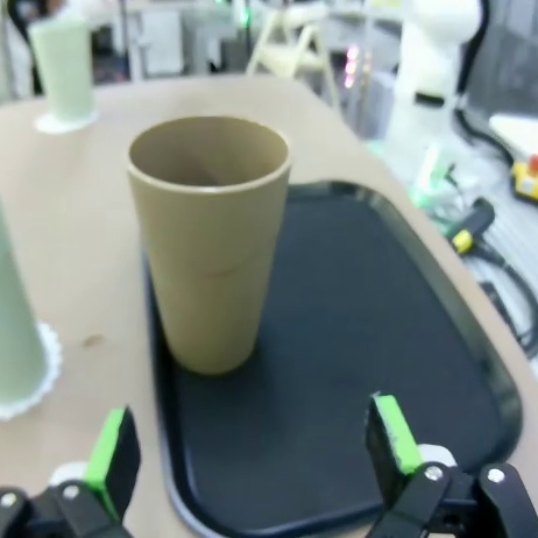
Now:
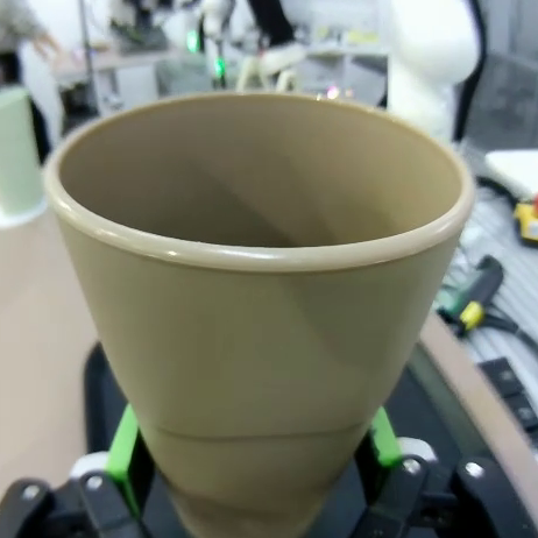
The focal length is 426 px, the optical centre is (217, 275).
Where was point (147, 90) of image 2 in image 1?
[172, 33]
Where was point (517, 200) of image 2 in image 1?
[514, 160]
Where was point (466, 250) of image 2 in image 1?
[462, 193]
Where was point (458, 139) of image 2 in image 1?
[460, 92]
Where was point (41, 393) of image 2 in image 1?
[101, 250]
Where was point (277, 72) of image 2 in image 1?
[301, 26]
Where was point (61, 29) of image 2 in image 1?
out of view
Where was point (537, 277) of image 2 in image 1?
[526, 226]
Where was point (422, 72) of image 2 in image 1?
[432, 32]
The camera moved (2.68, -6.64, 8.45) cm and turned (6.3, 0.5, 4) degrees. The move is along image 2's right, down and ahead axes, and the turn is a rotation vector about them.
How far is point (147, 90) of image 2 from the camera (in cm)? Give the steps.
Match in image 1: (172, 33)
Lens distortion: too large to triangulate
Estimated depth ≈ 239.7 cm
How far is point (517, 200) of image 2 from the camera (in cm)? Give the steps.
Match in image 1: (514, 160)
Lens distortion: too large to triangulate
Estimated depth ≈ 71.6 cm
